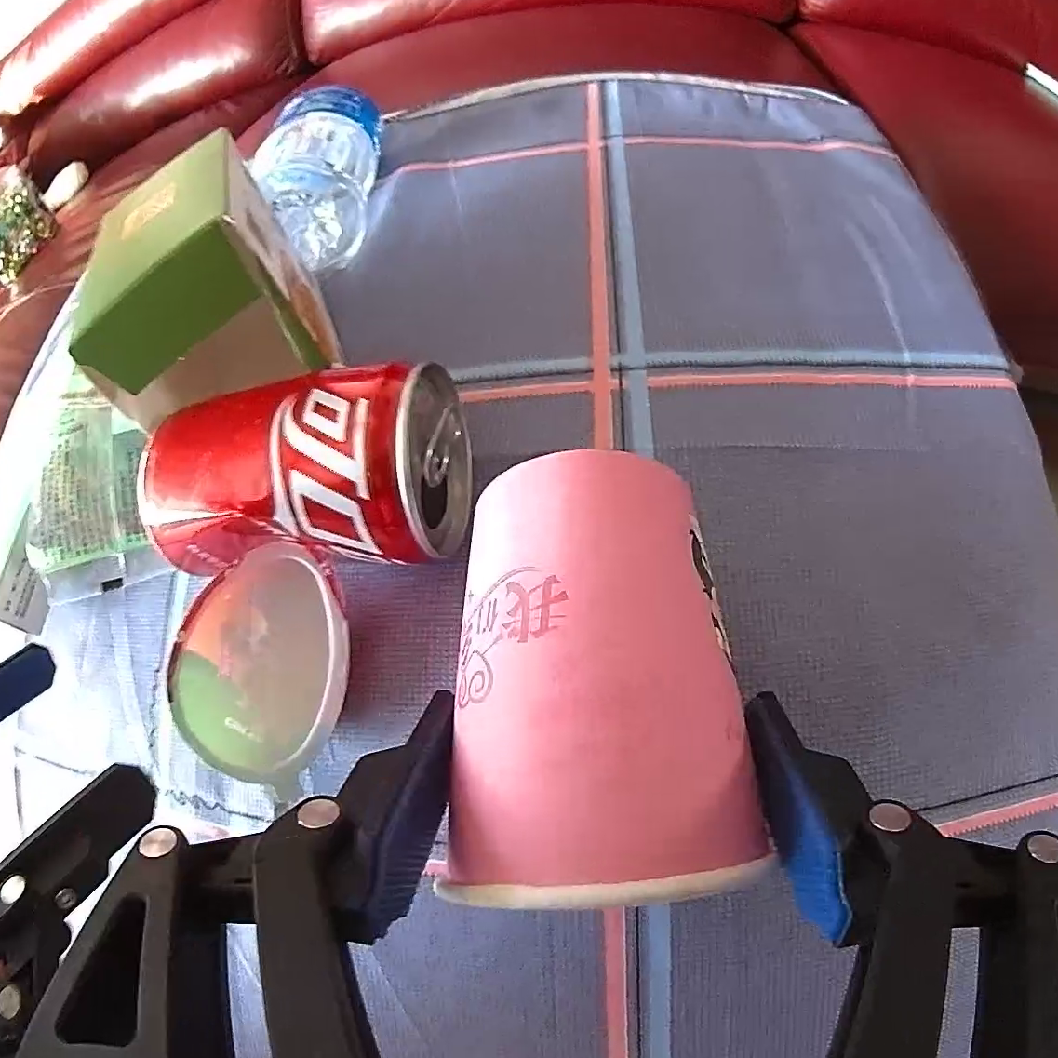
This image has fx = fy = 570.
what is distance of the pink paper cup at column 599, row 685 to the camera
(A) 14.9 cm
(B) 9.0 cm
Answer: B
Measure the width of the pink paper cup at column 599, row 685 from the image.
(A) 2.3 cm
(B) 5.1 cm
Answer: B
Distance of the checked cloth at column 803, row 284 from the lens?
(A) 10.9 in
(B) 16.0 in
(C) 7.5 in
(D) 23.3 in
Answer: C
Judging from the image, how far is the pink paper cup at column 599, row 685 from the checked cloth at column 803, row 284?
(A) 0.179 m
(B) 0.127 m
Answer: A
